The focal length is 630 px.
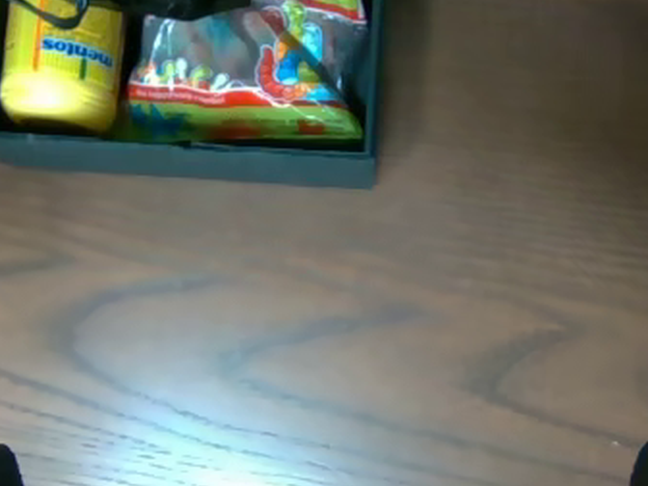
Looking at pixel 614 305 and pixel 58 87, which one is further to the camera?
pixel 614 305

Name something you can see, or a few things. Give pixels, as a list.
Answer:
- container [168, 161]

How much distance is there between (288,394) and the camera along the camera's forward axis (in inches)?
13.39

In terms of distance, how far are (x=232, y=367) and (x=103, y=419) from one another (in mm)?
79

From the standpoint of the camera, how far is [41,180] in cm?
35.7

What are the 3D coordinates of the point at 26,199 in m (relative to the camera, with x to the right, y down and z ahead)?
(-0.171, -0.025, 0.357)

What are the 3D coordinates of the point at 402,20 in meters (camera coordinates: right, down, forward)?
(0.043, -0.124, 0.353)

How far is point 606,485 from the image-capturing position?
0.328 meters

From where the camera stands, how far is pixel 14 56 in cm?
30.0

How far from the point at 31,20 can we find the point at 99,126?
5.7 cm

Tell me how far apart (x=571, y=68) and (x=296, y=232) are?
176 mm

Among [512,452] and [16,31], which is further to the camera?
[512,452]

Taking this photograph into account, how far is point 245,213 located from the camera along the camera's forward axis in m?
0.349

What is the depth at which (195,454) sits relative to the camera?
1.116ft

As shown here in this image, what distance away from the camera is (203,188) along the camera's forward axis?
0.352 m

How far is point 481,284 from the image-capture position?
340 mm

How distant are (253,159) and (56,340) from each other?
0.163 m
